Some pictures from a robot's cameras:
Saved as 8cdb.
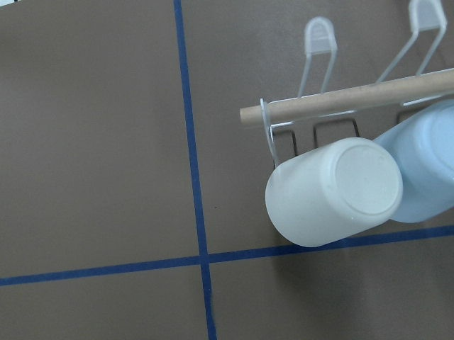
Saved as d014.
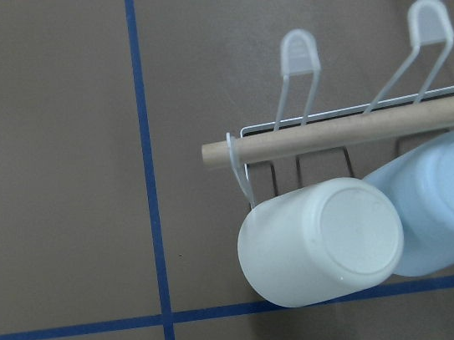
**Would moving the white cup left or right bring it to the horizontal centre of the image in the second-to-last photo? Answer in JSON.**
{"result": "left"}

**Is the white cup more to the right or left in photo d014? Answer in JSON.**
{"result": "right"}

